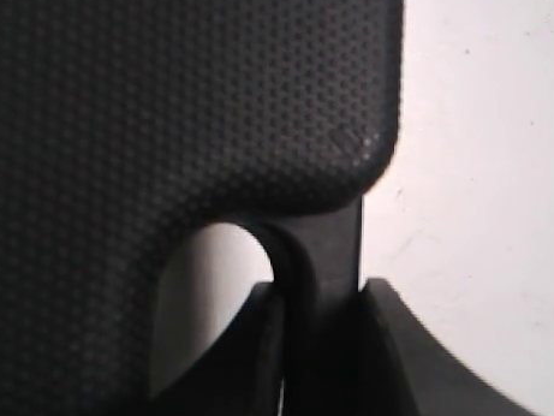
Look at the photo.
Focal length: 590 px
How far off is pixel column 131, row 101 from whoever took this picture?
About 79 mm
dist pixel column 131, row 101 to pixel column 296, row 186?
About 25 mm
Of pixel column 388, row 304 and pixel column 99, row 48, which is a longer way from the camera?
Pixel column 388, row 304
What's the spatial distance between pixel column 99, row 48 and pixel column 388, row 304?
About 62 mm
From the viewpoint of this shot, is pixel column 232, row 206 under 60 mm away? True or false?
False
From the camera, how far is pixel column 88, row 117?
About 79 mm
Let me know the depth of pixel column 296, row 186.
About 83 mm
